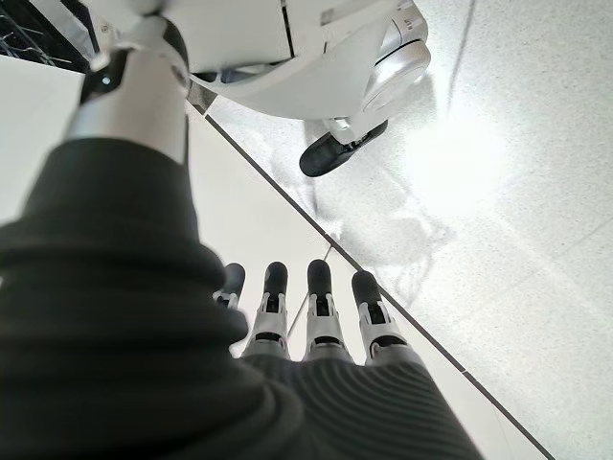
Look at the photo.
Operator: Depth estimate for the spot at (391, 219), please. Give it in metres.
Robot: Approximately 0.618 metres.
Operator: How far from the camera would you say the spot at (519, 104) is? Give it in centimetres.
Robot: Approximately 52.0 centimetres.
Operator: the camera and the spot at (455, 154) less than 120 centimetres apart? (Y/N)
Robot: Y.
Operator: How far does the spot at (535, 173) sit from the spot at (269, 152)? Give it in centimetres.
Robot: Approximately 49.2 centimetres.
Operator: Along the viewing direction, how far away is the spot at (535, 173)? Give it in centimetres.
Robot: Approximately 53.6 centimetres.
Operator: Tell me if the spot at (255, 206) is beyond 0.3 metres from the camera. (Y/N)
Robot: Y.
